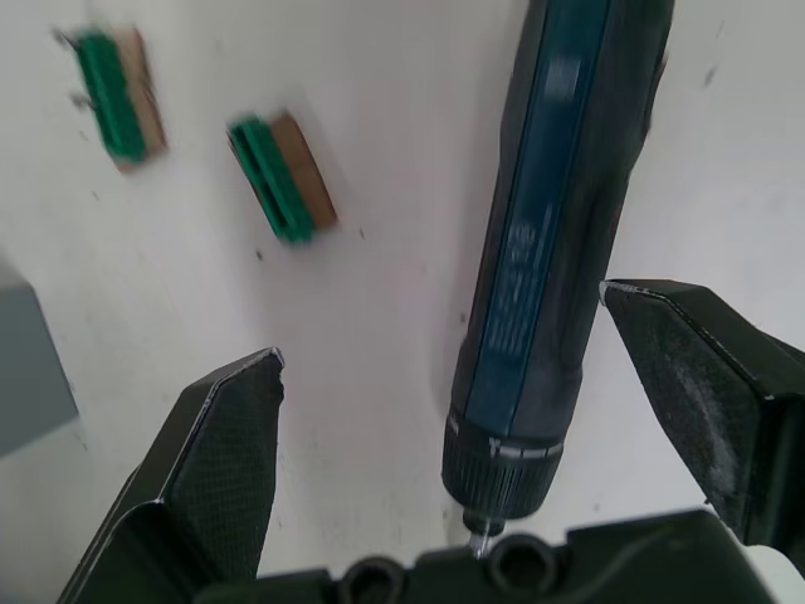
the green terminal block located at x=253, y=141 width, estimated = 1.3 cm.
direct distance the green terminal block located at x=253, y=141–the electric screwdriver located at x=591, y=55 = 10.0 cm.
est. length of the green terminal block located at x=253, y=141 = 4.2 cm.
